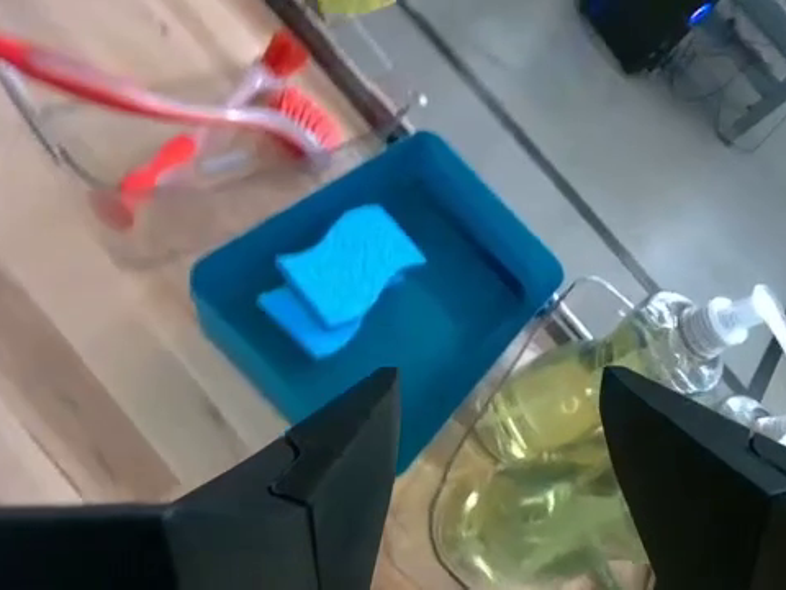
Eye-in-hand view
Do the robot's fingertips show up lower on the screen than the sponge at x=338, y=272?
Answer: Yes.
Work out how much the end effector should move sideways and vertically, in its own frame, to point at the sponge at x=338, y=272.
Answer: The alignment correction needed for the sponge at x=338, y=272 in the tool frame is 10.3 cm left and 7.0 cm down.
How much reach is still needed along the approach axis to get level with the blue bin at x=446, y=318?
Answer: Around 34.2 cm forward.
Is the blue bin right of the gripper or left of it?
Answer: Left, I think.
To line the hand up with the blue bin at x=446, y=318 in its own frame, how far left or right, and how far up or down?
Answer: It's 2.3 cm left and 13.2 cm down in the gripper's frame.
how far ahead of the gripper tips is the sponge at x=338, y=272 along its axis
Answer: About 28.5 cm along the axis.
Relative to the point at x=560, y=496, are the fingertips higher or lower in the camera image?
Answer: The fingertips are higher in the camera image.
